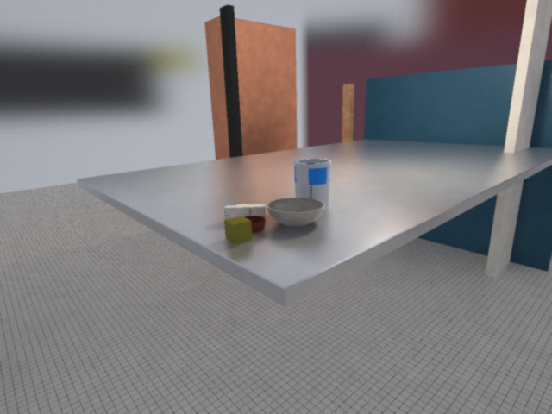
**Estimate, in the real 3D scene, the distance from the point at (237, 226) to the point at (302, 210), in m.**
around 0.189m

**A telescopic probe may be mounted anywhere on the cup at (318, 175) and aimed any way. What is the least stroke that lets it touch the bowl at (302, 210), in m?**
around 0.010m

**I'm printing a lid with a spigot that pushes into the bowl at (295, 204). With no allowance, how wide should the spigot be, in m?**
around 0.108m

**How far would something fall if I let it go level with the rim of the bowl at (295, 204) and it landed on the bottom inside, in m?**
around 0.031m

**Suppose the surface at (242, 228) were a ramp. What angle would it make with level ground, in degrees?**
around 90 deg

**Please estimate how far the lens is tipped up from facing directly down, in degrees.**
around 74 deg

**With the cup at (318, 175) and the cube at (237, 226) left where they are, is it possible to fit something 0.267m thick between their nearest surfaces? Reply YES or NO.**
NO

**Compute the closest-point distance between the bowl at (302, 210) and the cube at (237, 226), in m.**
around 0.061m

